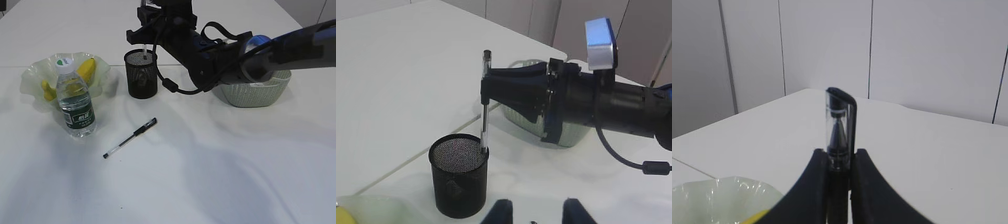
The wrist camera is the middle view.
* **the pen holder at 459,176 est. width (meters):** 0.07
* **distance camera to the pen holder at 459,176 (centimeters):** 41
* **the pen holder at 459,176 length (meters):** 0.13
